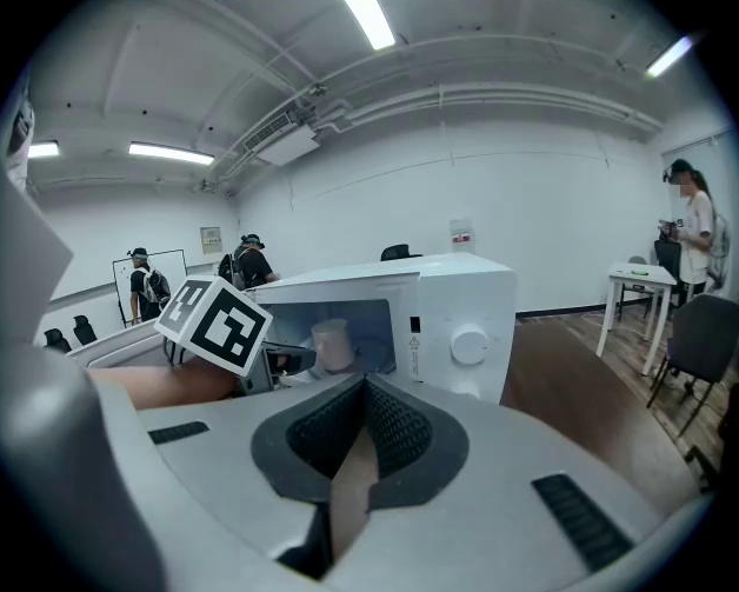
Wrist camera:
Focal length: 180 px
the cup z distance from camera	34 centimetres
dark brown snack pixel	Dark brown snack not visible
